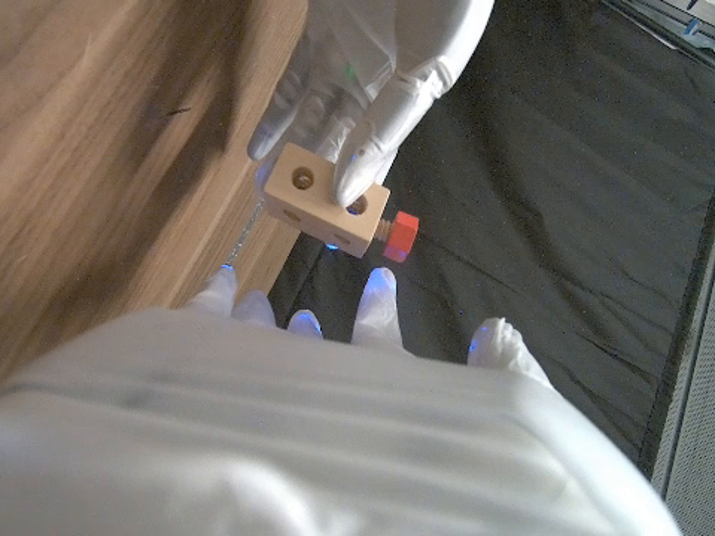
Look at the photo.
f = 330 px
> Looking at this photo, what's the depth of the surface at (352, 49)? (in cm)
19.9 centimeters
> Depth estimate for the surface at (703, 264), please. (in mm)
785 millimeters
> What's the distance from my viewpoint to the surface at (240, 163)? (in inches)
12.3 inches
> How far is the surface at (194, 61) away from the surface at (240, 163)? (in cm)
11.2 centimeters
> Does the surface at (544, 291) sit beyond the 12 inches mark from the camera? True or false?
true
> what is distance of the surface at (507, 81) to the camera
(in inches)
32.0 inches
